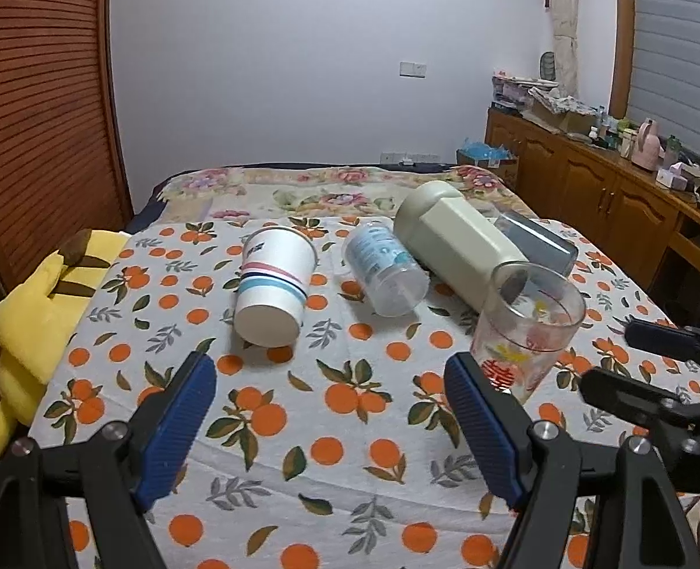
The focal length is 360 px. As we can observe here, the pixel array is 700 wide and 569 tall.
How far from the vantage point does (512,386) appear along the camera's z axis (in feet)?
0.643

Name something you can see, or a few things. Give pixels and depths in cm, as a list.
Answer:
- cream tumbler [458,239]: 32.1 cm
- striped paper cup [274,286]: 26.4 cm
- yellow plush toy [35,318]: 34.1 cm

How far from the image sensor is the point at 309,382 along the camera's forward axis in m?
0.254

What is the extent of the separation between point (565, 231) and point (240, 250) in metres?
0.482

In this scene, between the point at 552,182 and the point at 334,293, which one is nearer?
the point at 334,293

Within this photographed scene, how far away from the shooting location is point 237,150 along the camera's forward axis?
1.949 m

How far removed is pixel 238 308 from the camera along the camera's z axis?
0.256 meters

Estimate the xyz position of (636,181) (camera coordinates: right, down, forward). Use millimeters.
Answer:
(1186, -395, 1087)

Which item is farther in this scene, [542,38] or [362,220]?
[542,38]

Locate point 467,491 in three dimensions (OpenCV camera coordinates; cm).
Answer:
(7.4, 12.8, 18.8)

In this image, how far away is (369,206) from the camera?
1.137 meters

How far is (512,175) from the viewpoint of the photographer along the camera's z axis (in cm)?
187.2

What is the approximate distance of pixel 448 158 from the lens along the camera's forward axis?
225.4 centimetres

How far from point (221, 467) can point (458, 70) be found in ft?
7.708

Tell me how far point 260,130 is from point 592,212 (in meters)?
1.826

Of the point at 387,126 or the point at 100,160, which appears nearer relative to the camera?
the point at 100,160

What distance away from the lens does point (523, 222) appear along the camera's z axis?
364mm
